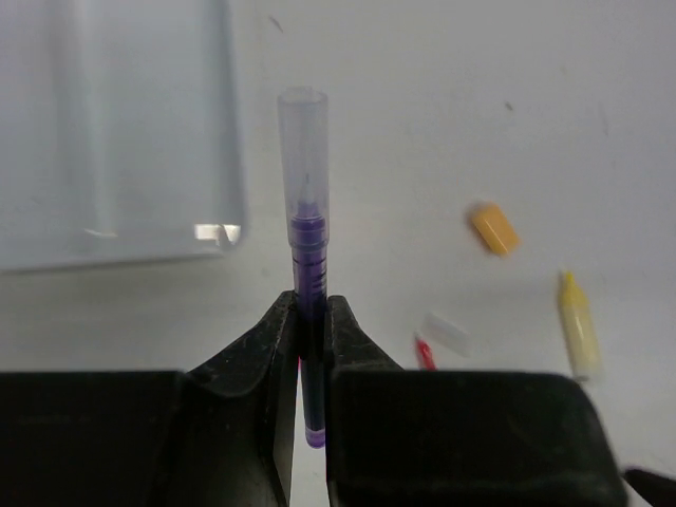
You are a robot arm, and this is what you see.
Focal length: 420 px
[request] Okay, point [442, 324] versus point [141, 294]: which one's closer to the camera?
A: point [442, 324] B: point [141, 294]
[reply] B
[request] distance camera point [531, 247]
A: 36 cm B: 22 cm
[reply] A
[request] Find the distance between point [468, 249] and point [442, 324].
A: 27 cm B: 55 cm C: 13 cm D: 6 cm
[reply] D
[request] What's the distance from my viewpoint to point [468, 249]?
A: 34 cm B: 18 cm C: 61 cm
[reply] A
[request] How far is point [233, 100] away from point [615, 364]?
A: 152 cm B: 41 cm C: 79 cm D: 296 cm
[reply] B
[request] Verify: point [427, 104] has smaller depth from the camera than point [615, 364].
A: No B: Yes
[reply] B
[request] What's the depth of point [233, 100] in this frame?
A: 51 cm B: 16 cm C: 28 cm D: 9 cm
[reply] C
